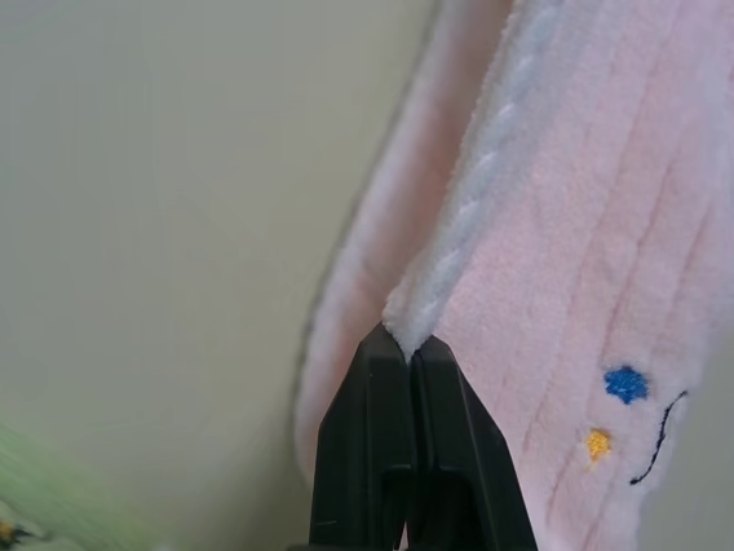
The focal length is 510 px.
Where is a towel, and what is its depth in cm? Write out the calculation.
Position in the image: (499, 272)
Opposite edges: (375, 173), (731, 316)
Apparent size = √((731 − 375)² + (316 − 173)²) = 384 px
True size ≈ 10.8 cm
Depth = focal length × true size / apparent size = 510 × 10.8 / 384 = 14.3 cm
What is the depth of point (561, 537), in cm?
14.5
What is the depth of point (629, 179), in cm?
14.6
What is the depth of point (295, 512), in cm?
15.8
